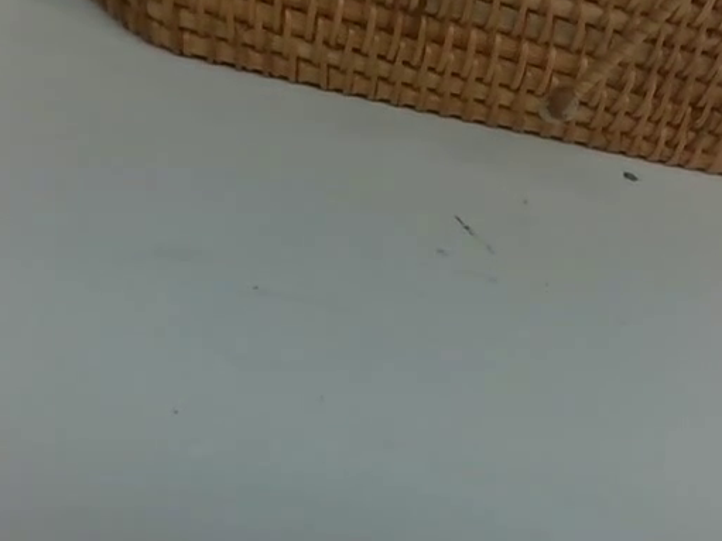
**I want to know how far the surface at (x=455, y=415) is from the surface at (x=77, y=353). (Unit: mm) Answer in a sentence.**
The distance from the surface at (x=455, y=415) to the surface at (x=77, y=353) is 74 millimetres.

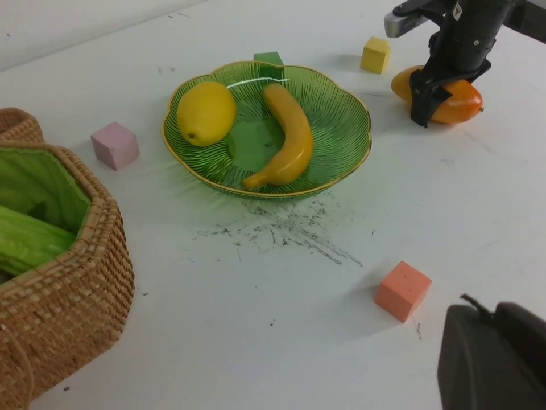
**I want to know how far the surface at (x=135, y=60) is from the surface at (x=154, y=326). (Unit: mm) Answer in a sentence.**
The distance from the surface at (x=135, y=60) to the surface at (x=154, y=326) is 439 millimetres.

